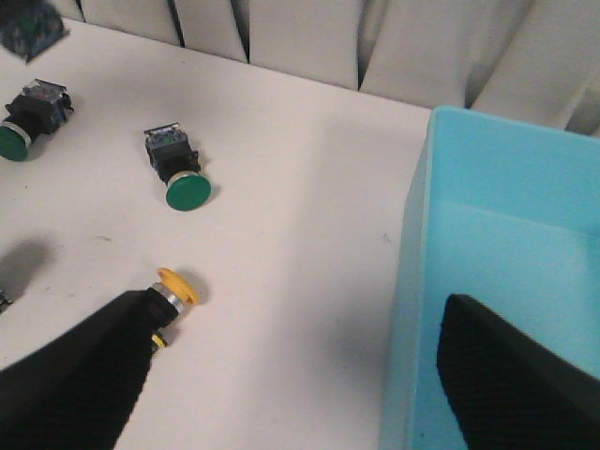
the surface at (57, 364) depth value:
78 mm
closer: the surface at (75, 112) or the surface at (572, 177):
The surface at (572, 177)
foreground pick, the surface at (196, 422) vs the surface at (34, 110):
The surface at (196, 422)
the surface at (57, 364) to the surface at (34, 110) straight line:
415 mm
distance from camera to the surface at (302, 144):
465 mm
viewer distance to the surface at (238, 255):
388 mm
